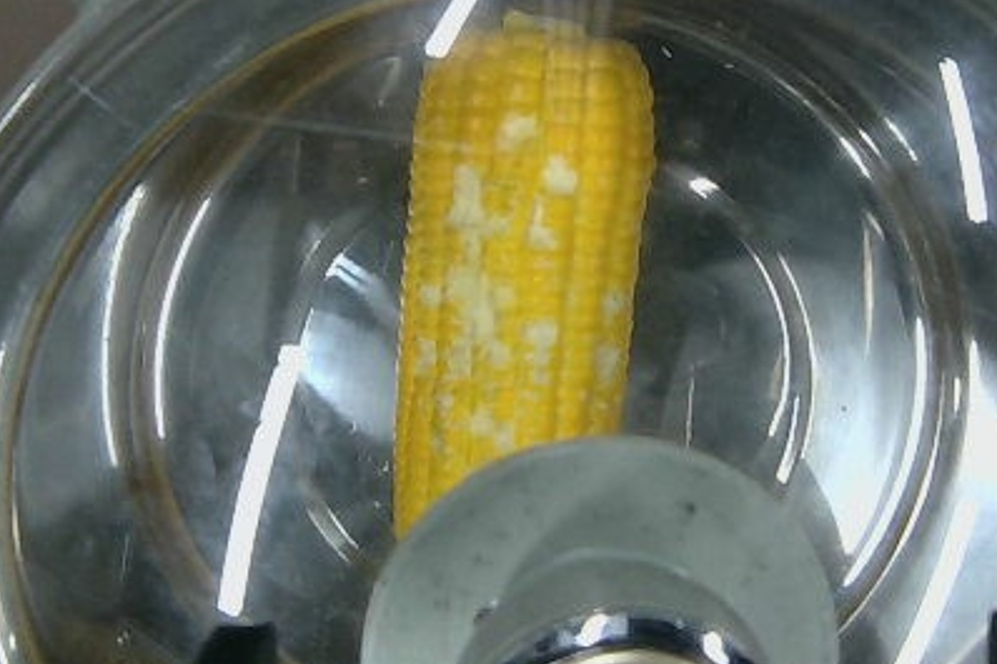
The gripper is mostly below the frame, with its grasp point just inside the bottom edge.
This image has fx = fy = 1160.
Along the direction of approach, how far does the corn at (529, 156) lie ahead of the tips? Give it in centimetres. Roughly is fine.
7 centimetres

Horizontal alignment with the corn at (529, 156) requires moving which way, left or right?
left

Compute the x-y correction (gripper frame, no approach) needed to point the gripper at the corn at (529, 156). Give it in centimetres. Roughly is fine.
left by 1 centimetre; up by 6 centimetres

